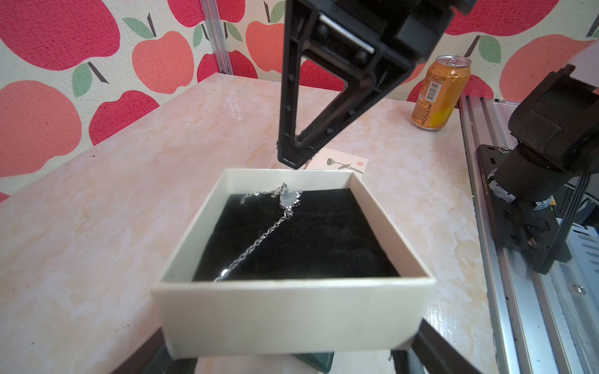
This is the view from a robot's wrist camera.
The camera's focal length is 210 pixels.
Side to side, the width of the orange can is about 6.7 cm.
